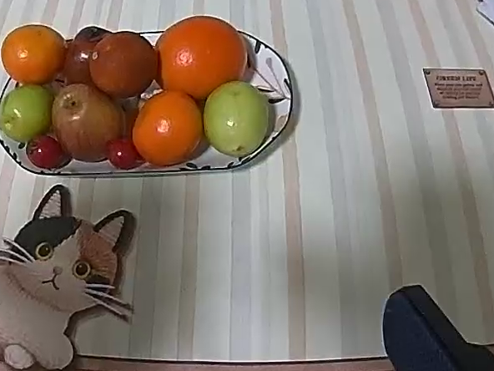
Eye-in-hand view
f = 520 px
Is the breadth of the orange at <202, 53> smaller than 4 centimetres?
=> No
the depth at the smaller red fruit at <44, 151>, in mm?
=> 439 millimetres
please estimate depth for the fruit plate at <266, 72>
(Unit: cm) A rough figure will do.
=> 48 centimetres
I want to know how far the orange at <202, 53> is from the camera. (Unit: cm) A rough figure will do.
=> 43 centimetres
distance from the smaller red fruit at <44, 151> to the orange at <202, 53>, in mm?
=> 159 millimetres
